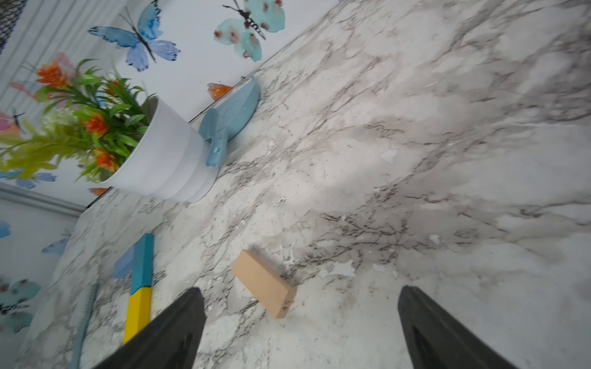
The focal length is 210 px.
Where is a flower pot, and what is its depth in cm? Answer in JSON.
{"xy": [165, 171], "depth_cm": 26.9}
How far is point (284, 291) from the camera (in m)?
0.185
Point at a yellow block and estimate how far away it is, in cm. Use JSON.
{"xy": [138, 309], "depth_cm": 28.5}
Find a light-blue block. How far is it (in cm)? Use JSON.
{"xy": [142, 271], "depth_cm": 31.8}
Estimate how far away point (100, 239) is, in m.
0.498
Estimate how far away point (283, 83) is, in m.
0.352
